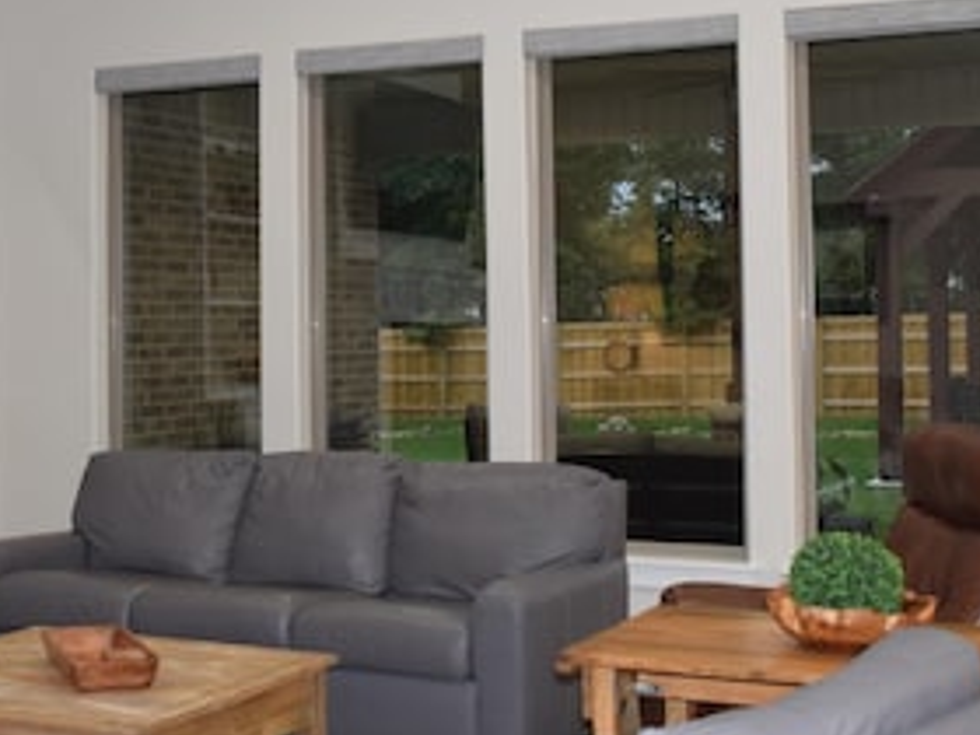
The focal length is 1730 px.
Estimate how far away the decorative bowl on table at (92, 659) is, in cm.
414.8
